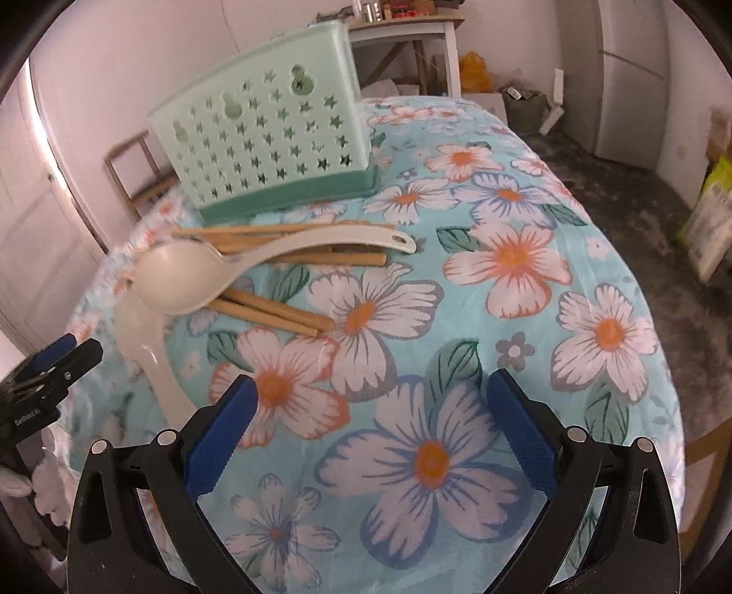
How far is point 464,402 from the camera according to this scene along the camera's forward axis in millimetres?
96

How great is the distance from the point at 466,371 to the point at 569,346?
0.05m

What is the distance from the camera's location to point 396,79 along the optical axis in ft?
4.32

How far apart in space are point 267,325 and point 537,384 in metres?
0.13

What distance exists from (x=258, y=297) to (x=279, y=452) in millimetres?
87

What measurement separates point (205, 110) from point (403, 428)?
24.9cm

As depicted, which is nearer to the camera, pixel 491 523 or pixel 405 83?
pixel 491 523

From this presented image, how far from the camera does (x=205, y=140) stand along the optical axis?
0.18 meters

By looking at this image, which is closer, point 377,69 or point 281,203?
point 281,203

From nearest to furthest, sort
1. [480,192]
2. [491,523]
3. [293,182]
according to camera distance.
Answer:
[491,523] < [480,192] < [293,182]

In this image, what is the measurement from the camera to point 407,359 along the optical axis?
0.11 meters

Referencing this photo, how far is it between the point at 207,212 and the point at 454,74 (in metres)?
0.85

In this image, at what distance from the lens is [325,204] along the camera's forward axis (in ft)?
0.70

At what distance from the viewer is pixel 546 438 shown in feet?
0.19

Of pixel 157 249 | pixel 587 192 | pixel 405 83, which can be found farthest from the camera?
pixel 405 83

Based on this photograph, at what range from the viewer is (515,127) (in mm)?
1410

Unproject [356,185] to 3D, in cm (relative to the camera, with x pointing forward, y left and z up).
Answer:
(21.1, 0.8, 8.8)

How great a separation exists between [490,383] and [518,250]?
0.269 ft

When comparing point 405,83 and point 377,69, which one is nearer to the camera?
point 405,83

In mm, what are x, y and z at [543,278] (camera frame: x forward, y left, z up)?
(124, -91, 10)

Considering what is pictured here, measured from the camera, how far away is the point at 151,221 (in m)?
0.27

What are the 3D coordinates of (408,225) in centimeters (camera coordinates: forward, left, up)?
(17.1, -2.6, 4.4)

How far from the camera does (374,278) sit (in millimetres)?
146
